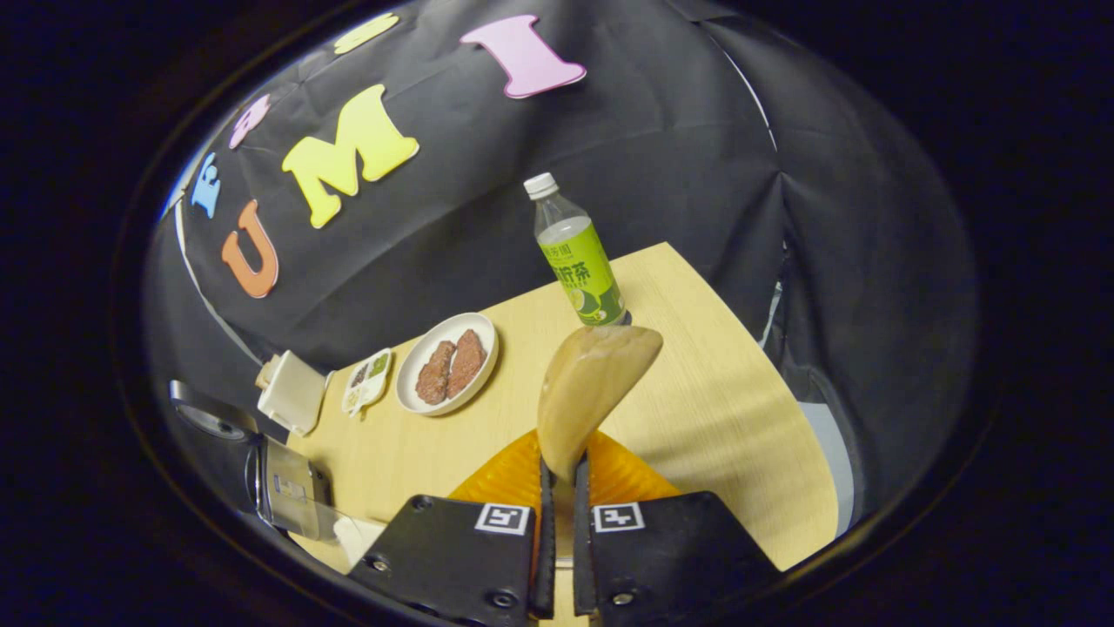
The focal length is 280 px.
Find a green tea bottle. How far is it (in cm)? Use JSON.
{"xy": [576, 261], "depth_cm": 26.9}
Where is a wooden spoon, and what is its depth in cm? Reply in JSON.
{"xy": [588, 392], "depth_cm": 8.6}
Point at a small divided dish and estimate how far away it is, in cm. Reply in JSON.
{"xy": [366, 383], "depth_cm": 48.6}
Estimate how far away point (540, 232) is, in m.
0.266
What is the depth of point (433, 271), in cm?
60.6
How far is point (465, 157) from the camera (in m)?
0.450
